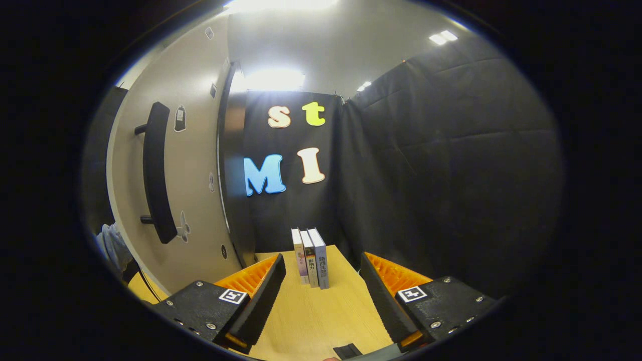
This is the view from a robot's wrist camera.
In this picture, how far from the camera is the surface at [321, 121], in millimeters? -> About 1163 millimeters.
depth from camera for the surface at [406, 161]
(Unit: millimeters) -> About 669 millimeters from the camera.
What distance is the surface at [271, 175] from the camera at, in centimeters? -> The surface at [271, 175] sits about 100.4 centimeters away.
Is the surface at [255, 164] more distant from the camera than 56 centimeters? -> Yes.
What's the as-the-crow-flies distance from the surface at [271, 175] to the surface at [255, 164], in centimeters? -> Looks like 13.7 centimeters.
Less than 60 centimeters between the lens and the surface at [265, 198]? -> No.
